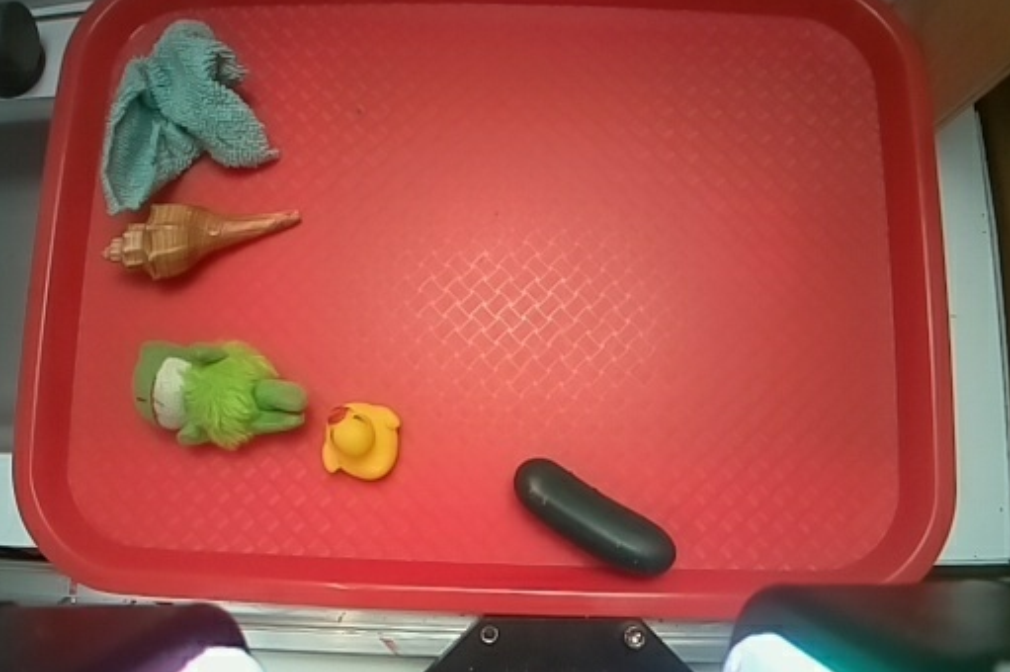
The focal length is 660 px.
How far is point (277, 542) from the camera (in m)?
0.28
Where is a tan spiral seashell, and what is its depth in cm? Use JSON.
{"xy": [192, 238], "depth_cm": 28.2}
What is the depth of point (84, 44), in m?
0.30
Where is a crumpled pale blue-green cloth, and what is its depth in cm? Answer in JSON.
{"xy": [170, 109], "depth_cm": 28.6}
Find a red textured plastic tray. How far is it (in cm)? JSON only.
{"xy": [696, 184], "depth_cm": 29.1}
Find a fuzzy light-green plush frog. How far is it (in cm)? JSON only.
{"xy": [216, 392], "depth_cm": 26.2}
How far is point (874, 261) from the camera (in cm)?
28.5
